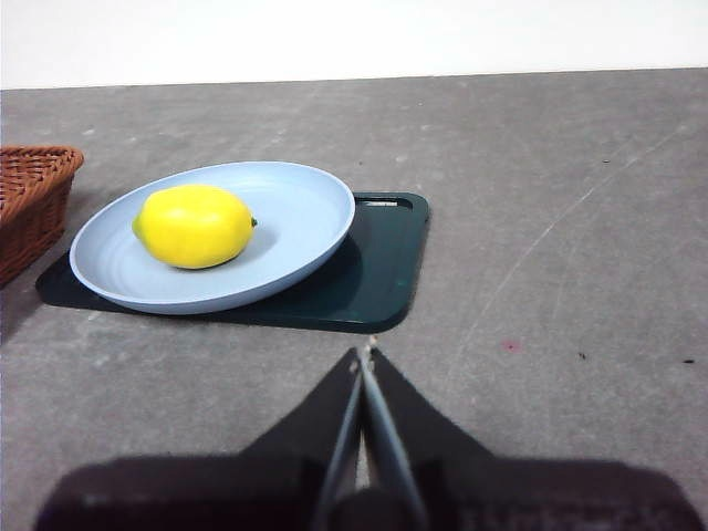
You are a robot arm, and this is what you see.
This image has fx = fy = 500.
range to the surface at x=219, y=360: 11.4 inches.
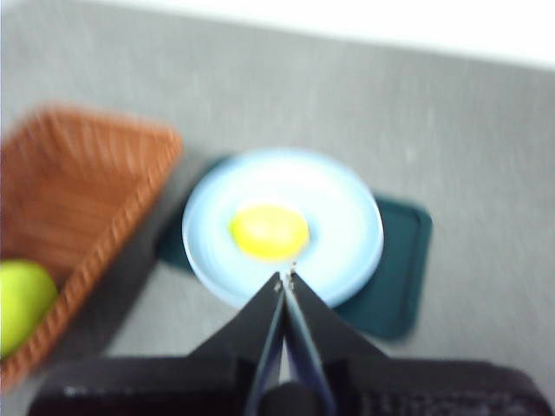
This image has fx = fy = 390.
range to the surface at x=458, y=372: 2.2 inches.
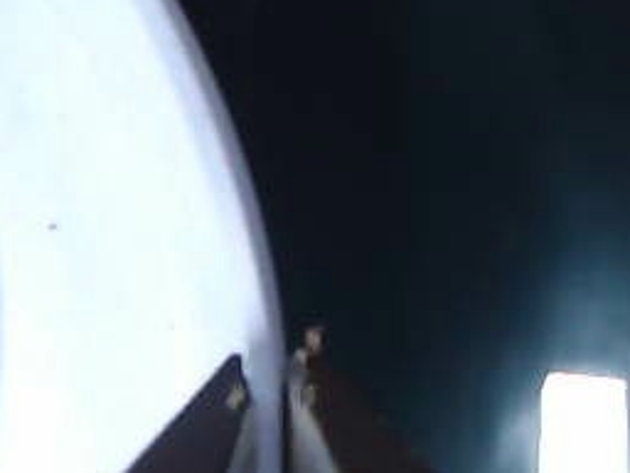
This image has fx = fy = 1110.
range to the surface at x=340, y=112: 7.1 inches.
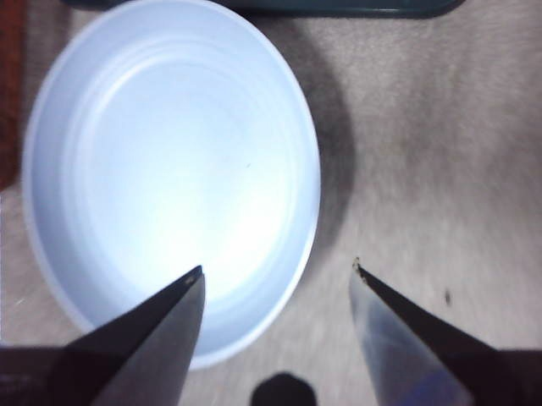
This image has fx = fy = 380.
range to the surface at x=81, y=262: 9.1 inches.
